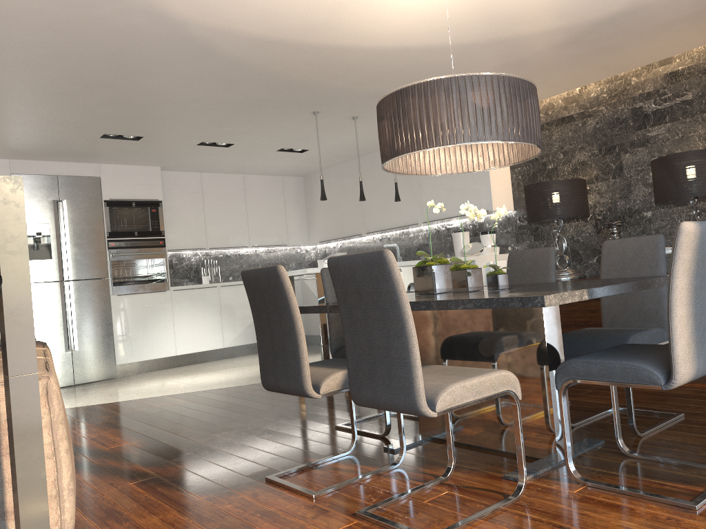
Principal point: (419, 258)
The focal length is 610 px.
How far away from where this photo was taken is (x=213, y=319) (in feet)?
25.6

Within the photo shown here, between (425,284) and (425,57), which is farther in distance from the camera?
(425,57)

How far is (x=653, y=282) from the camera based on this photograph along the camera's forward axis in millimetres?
2553

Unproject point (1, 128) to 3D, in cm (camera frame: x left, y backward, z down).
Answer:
(370, -536, -115)

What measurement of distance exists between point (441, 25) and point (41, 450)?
10.9ft

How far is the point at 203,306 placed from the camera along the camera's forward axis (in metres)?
7.73

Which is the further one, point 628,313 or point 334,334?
point 334,334

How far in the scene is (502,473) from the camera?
2.56m

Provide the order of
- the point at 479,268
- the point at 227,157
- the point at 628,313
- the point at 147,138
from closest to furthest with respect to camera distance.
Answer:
1. the point at 479,268
2. the point at 628,313
3. the point at 147,138
4. the point at 227,157

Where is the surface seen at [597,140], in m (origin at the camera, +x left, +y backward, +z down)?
(-1.72, -5.88, -1.14)

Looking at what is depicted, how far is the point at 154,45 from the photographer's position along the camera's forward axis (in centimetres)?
391

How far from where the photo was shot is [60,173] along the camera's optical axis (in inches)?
267

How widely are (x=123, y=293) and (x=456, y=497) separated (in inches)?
237

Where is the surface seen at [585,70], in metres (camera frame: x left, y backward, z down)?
(-1.45, -5.28, -1.64)

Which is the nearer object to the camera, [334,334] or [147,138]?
[334,334]

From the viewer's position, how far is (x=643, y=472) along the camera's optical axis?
2420 mm

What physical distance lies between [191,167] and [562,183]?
4.75 meters

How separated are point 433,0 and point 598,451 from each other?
2684mm

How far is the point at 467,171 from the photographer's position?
134 inches

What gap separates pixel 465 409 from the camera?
2986mm

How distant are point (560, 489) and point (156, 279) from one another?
20.8 feet

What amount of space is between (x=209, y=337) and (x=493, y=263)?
3.88 meters

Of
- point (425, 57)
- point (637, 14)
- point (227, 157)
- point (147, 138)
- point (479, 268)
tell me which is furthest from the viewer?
point (227, 157)
